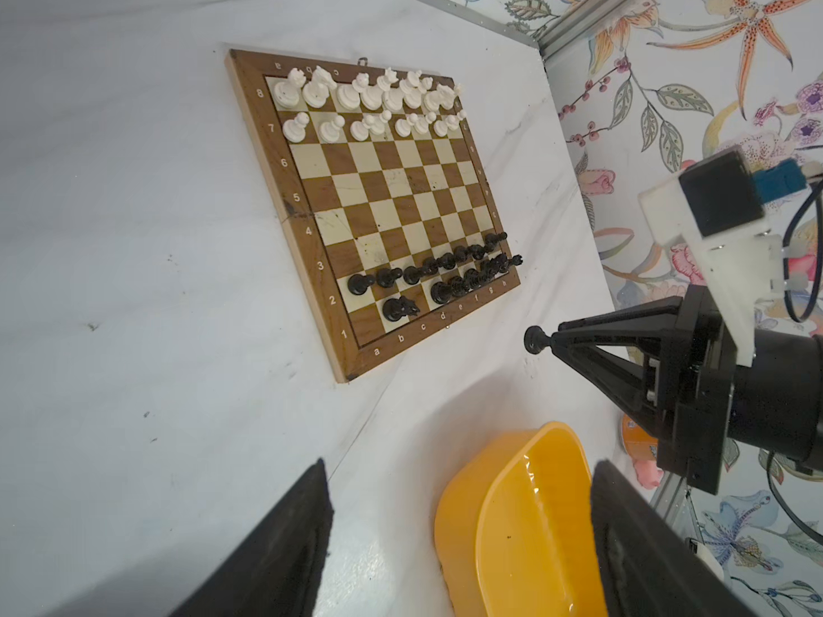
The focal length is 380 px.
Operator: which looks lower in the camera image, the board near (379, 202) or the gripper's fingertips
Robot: In the camera image, the gripper's fingertips appear lower than the board near (379, 202).
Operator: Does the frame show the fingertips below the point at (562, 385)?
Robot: Yes.
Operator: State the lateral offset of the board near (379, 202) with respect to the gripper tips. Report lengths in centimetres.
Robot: Maybe 6.9 centimetres to the left.
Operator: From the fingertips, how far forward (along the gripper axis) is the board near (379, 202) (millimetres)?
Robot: 261 millimetres in the pointing direction.
